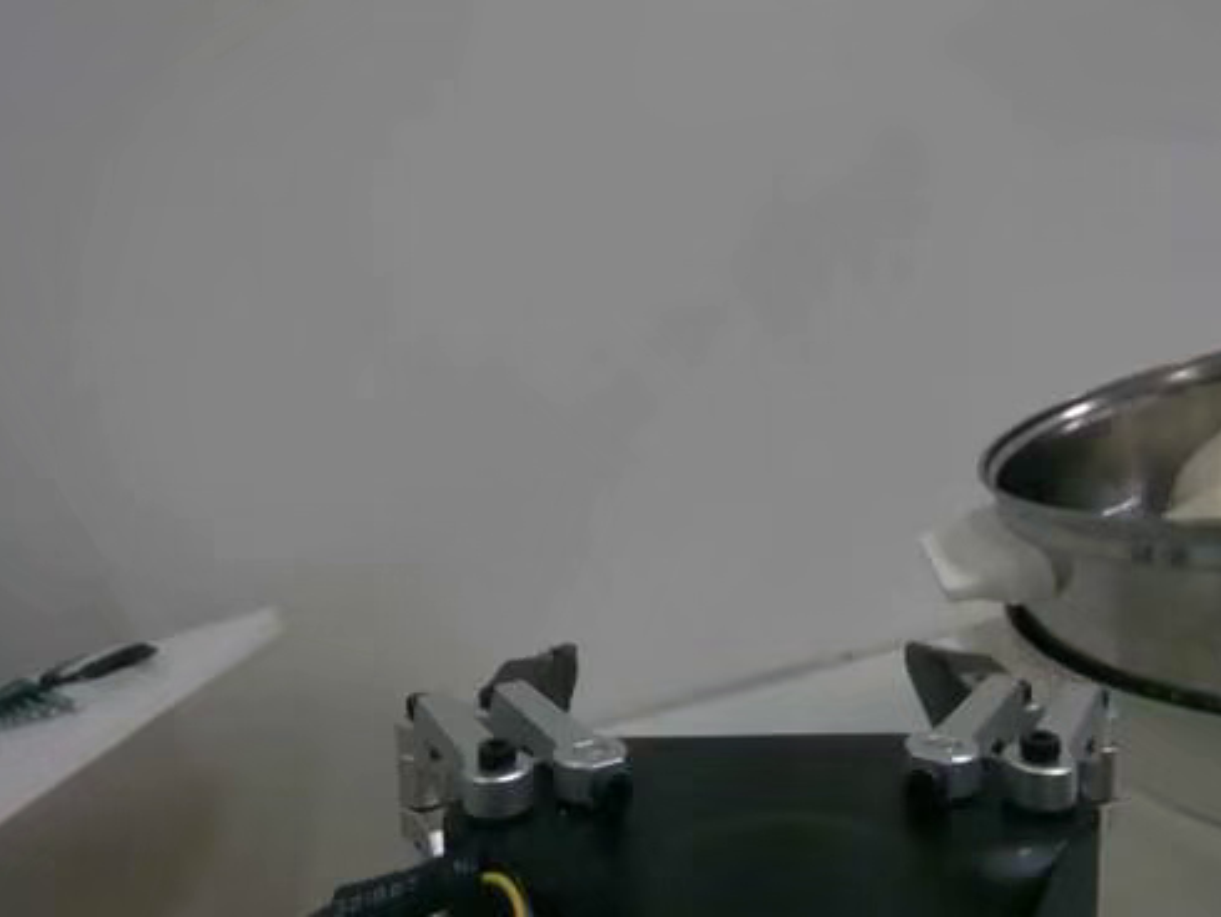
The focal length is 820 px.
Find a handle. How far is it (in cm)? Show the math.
Position in the image: (995, 569)
Opposite edges: (939, 585), (1028, 545)
Apparent size = sqrt((1028 - 939)^2 + (585 - 545)^2) = 98 px
Real size: about 4.0 cm
Depth = focal length * real size / apparent size = 820 * 4.0 / 98 = 33.5 cm
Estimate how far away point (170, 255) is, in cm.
68.2
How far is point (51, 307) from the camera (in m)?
0.693
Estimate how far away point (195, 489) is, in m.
0.725
